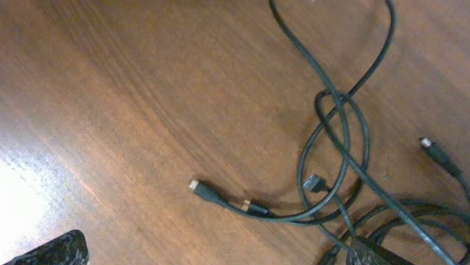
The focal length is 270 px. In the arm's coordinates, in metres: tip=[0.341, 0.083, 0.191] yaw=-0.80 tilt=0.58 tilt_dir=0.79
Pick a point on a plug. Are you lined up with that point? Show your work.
Plug: pixel (434, 151)
Going straight down, the gripper lands at: (224, 207)
Offset right in the picture ≈ 0.228 m
Offset up in the picture ≈ 0.061 m
Picture right, in the arm's axes = (cos(yaw), sin(yaw)) = (cos(-0.80), sin(-0.80)) = (0.697, -0.717)
Picture up, in the arm's axes = (-sin(yaw), cos(yaw)) = (0.717, 0.697)
Move = offset right × picture right + offset up × picture up = 0.228 × (0.697, -0.717) + 0.061 × (0.717, 0.697) = (0.203, -0.121) m
Goal = tip + move = (0.341, 0.083) + (0.203, -0.121) = (0.544, -0.038) m
Length of the move = √(0.203² + (-0.121)²) = 0.236 m
Lined up (within 0.02 m)? 0.236 ≥ 0.02, so no
